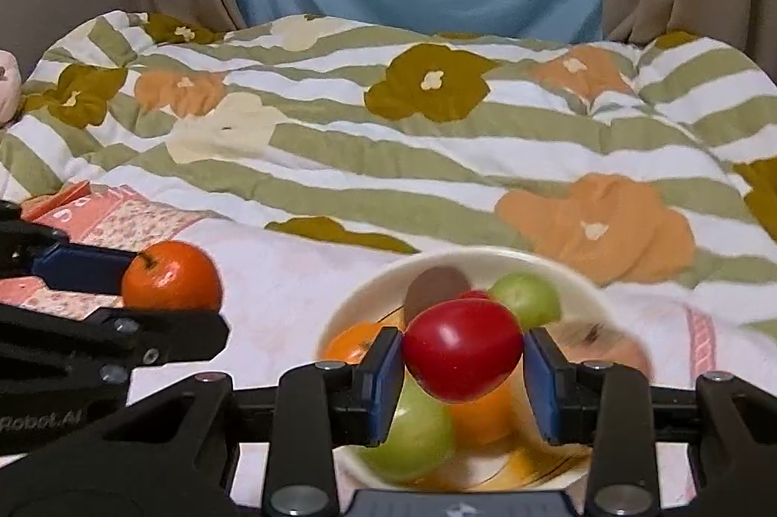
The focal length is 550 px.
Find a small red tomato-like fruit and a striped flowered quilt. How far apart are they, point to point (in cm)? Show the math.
Small red tomato-like fruit: at (460, 347), depth ≈ 13.3 cm
Striped flowered quilt: at (662, 170), depth ≈ 79.6 cm
Difference in the image plane ≈ 32.3 cm
Depth difference = 79.6 − 13.3 = 66.3 cm
Total distance = √(difference in the image plane² + depth difference²) = √(32.3² + 66.3²) = 73.7 cm
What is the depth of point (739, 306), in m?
0.594
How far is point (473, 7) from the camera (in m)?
1.488
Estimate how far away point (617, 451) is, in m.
0.068
